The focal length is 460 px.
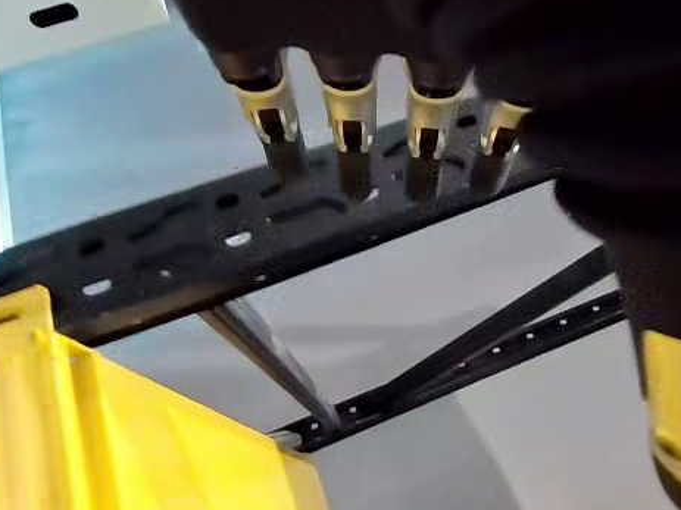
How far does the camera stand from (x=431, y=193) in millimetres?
220

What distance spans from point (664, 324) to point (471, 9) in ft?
0.26

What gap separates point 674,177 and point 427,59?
0.162 feet

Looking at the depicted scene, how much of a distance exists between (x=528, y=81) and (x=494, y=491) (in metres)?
0.68

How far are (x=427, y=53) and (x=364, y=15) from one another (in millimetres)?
12

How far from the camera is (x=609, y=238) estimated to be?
0.10 metres

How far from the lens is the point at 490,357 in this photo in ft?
2.15

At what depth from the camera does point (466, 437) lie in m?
0.65

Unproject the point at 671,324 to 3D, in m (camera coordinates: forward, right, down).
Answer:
(0.094, 0.073, 0.015)

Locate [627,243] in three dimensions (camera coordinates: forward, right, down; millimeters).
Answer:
(88, 58, -3)

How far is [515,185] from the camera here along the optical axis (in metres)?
0.23

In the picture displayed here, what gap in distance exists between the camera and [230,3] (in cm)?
8.0

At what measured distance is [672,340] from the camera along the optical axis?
9.6 centimetres

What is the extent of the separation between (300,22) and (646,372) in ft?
0.39

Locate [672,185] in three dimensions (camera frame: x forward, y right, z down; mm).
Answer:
(71, 53, -11)

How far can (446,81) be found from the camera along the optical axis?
166 millimetres

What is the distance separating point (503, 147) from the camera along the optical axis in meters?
0.21

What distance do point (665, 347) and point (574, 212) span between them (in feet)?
0.13
